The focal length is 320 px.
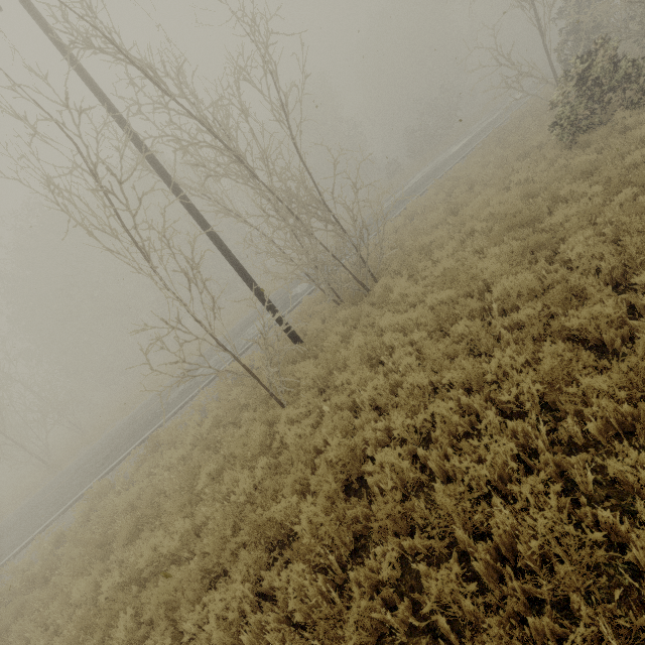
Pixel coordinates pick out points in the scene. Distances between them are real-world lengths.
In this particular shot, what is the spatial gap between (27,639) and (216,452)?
17.5ft

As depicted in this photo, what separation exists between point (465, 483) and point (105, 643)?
6.36m

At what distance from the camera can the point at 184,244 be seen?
3106 cm

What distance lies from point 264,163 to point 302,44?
3.18 metres

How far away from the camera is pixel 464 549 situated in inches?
139

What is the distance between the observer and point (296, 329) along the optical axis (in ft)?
40.9

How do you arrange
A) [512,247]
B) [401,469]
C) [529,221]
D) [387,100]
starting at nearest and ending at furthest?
[401,469] → [512,247] → [529,221] → [387,100]

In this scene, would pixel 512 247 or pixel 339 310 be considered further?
pixel 339 310

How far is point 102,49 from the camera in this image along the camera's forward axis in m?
6.45

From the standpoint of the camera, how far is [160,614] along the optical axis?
16.5ft

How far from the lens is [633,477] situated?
296 centimetres

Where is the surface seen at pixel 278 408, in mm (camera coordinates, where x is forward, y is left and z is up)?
(8141, 1107, -2175)

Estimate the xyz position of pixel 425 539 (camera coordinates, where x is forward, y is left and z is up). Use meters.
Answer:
(3.78, -1.21, -2.55)

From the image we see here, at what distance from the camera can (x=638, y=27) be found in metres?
14.2

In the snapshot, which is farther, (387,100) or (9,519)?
(387,100)

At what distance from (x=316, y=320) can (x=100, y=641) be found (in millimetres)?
9139

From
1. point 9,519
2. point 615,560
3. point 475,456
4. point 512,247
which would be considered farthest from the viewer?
point 9,519

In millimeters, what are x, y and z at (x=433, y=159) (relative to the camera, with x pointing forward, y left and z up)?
(29109, -10052, 14691)

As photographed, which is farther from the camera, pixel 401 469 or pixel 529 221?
pixel 529 221

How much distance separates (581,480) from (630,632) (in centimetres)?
125

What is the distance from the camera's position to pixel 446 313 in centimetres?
695
